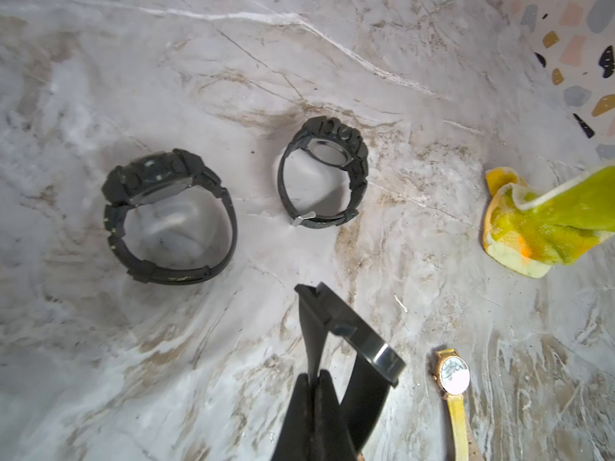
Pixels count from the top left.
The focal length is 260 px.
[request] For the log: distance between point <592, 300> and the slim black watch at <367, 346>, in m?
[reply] approx 0.436 metres
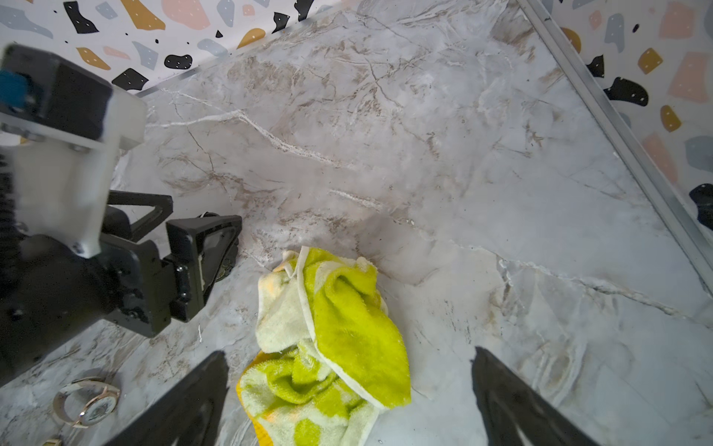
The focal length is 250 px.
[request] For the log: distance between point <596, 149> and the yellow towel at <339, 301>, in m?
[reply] approx 0.300 metres
